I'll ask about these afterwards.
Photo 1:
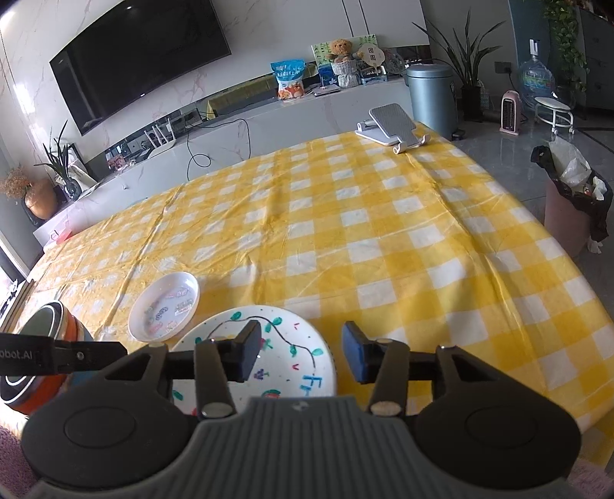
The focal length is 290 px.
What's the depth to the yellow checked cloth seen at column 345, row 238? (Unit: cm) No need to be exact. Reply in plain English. Measured from the camera, the yellow checked cloth seen at column 345, row 238 is 30 cm away.
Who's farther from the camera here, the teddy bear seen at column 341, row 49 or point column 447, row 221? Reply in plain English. Given the teddy bear seen at column 341, row 49 and point column 447, row 221, the farther one from the lens is the teddy bear seen at column 341, row 49.
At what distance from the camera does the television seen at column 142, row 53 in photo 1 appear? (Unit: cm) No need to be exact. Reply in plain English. From the lens, the television seen at column 142, row 53 in photo 1 is about 117 cm away.
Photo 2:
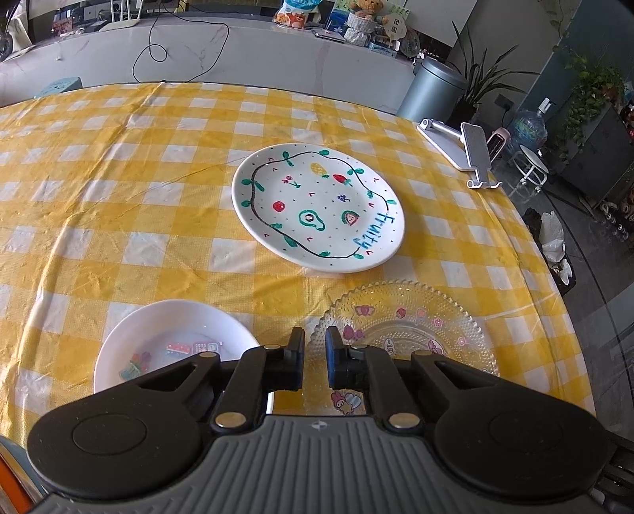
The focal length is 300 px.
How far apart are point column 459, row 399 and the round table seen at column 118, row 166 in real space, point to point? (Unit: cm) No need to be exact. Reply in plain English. Measured in 3D, the distance from point column 459, row 399 to the round table seen at column 118, row 166 is 29 cm.
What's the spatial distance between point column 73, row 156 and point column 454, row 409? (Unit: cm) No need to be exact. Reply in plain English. Between point column 73, row 156 and point column 454, row 409, the distance is 34 cm.
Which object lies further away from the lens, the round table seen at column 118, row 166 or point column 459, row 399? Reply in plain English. In terms of distance to the camera, between the round table seen at column 118, row 166 and point column 459, row 399 the larger belongs to the round table seen at column 118, row 166.
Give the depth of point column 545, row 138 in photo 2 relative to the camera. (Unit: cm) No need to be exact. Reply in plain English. Point column 545, row 138 in photo 2 appears at a camera distance of 147 cm.
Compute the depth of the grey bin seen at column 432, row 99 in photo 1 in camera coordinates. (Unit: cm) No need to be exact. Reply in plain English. The camera is separated from the grey bin seen at column 432, row 99 in photo 1 by 114 cm.
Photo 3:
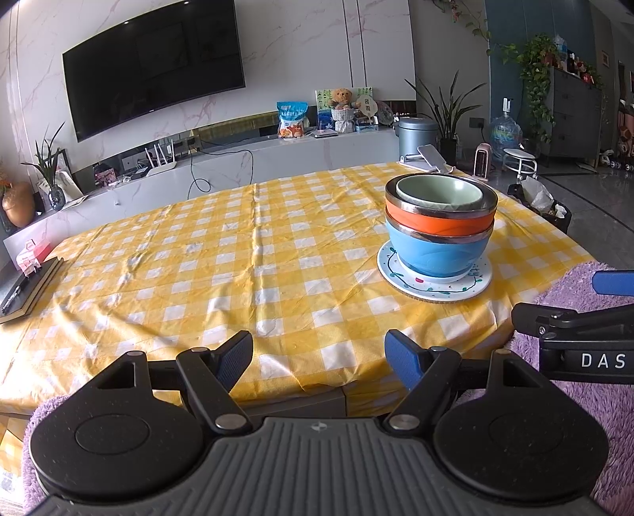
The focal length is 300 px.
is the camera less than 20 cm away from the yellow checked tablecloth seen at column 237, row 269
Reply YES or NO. NO
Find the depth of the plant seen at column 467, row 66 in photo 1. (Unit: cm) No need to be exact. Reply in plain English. The plant seen at column 467, row 66 in photo 1 appears at a camera distance of 120 cm.
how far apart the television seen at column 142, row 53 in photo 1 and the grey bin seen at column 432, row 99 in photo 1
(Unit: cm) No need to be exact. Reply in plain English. Measured point to point, the television seen at column 142, row 53 in photo 1 and the grey bin seen at column 432, row 99 in photo 1 are 163 cm apart.
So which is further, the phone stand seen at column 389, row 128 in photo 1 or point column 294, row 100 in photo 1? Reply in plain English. Between the phone stand seen at column 389, row 128 in photo 1 and point column 294, row 100 in photo 1, the greater distance from the camera belongs to point column 294, row 100 in photo 1.
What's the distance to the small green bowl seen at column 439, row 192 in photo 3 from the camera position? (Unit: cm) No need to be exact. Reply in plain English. The depth of the small green bowl seen at column 439, row 192 in photo 3 is 33 cm.
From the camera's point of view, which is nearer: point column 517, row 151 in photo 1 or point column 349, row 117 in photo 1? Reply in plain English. Out of point column 517, row 151 in photo 1 and point column 349, row 117 in photo 1, closest to the camera is point column 517, row 151 in photo 1.
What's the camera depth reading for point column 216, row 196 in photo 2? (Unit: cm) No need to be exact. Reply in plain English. Point column 216, row 196 in photo 2 sits 22 cm from the camera.
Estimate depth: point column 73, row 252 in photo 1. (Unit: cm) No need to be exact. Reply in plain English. The z-distance from the camera to point column 73, row 252 in photo 1 is 55 cm.
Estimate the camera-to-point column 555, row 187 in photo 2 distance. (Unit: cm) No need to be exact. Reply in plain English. In camera coordinates, point column 555, row 187 in photo 2 has a depth of 182 cm.
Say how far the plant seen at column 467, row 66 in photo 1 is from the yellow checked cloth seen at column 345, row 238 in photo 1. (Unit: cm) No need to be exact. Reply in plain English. The 3D distance between the plant seen at column 467, row 66 in photo 1 and the yellow checked cloth seen at column 345, row 238 in photo 1 comes to 170 cm.
